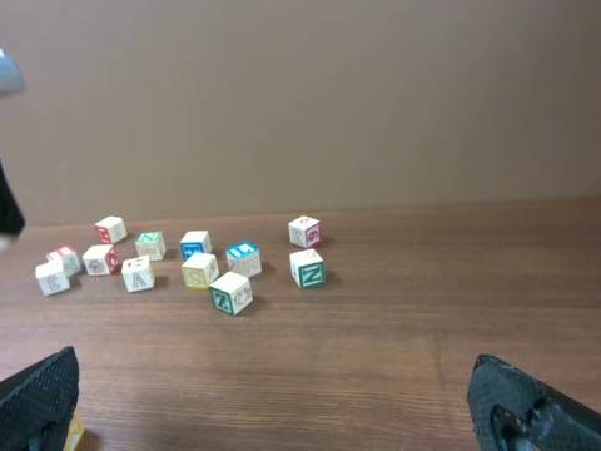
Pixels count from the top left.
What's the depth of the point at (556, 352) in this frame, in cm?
34.1 centimeters
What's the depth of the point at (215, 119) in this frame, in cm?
59.2 centimeters
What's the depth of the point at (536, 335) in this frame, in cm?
36.1 centimeters
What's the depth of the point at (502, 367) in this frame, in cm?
8.6 centimeters
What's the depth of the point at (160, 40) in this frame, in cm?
54.8 centimeters
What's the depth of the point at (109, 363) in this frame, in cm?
36.4 centimeters
